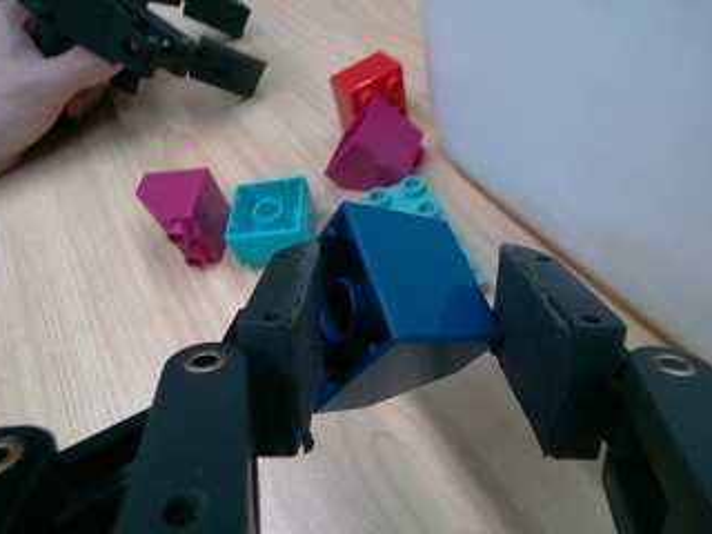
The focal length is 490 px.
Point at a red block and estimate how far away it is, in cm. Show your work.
Location: (368, 83)
Endpoints: (335, 95), (404, 80)
Span in pixels = √((404 − 335)² + (95 − 80)²) = 71 px
True span ≈ 3.4 cm
Depth = focal length × true span / span in pixels = 490 × 3.4 / 71 = 23.5 cm
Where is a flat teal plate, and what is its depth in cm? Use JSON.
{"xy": [414, 201], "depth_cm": 20.7}
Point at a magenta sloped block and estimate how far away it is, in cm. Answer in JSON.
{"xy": [377, 147], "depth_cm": 21.0}
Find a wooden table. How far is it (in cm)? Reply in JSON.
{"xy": [43, 323], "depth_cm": 21.6}
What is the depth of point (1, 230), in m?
0.26
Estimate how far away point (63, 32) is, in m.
0.24
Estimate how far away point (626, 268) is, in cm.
15.2
